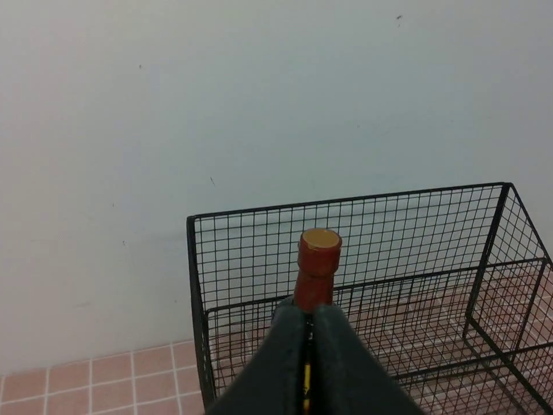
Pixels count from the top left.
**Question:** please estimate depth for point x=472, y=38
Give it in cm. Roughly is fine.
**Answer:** 56 cm

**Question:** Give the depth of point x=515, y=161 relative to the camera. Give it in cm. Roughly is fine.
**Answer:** 68 cm

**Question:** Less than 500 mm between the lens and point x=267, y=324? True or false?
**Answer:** false

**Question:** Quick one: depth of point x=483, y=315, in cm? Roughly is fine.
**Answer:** 74 cm

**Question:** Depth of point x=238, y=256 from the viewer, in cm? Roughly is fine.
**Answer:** 60 cm

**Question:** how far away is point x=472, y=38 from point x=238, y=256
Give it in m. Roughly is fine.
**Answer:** 0.35 m

